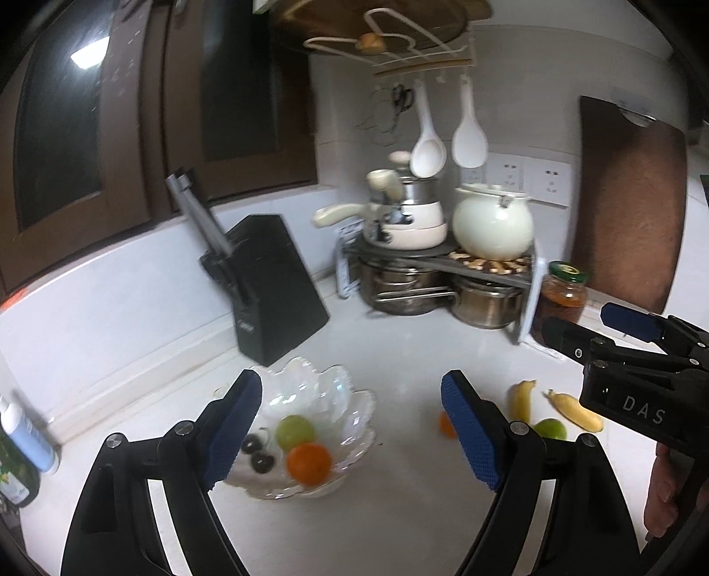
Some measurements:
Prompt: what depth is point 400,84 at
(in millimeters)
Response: 429 mm

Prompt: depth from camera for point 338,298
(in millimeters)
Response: 643 mm

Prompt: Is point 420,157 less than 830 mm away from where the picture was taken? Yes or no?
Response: yes

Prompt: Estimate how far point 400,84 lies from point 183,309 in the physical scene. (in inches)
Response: 23.9 in

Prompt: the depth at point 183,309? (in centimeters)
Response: 40.4 cm

